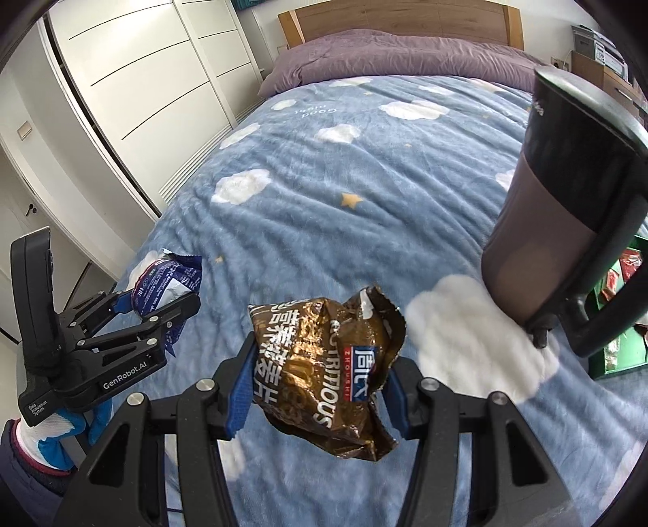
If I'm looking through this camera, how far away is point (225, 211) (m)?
0.438
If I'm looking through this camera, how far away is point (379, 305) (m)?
0.102
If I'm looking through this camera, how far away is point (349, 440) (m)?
0.084
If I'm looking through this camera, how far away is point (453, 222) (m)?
0.287
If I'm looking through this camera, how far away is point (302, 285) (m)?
0.302
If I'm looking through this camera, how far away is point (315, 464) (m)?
0.188
